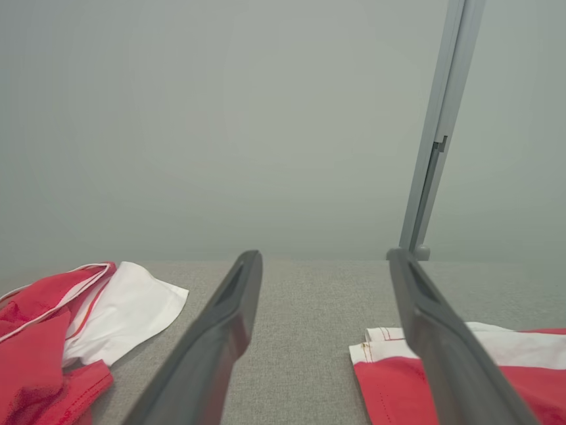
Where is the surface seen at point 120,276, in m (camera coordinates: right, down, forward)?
(-0.160, 0.065, 0.341)

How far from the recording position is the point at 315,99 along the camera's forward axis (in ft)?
2.040

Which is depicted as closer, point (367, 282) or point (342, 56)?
point (367, 282)

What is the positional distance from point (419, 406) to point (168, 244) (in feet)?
2.075

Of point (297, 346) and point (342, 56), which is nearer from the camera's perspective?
point (297, 346)

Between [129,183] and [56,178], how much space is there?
5.24 inches

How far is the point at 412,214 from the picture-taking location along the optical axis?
71.5 cm

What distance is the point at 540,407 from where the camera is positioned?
0.588ft

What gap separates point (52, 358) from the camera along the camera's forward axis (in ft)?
0.765

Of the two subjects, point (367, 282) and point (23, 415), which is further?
point (367, 282)

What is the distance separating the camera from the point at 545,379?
0.210 m

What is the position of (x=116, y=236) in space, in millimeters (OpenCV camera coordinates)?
(-347, 53, 730)

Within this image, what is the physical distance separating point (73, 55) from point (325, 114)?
0.439 metres

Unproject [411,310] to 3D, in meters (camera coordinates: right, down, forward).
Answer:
(0.032, 0.024, 0.075)

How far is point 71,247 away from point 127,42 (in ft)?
1.409

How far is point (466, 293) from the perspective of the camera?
1.171ft

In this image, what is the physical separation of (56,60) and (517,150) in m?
0.906

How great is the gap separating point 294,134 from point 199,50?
0.701 feet

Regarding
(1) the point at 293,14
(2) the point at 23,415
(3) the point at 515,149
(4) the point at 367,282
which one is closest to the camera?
(2) the point at 23,415

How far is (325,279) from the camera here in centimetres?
39.7

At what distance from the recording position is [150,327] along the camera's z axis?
306mm

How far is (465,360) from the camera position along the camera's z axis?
58 millimetres

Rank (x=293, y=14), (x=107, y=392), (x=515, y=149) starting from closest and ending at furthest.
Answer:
1. (x=107, y=392)
2. (x=293, y=14)
3. (x=515, y=149)
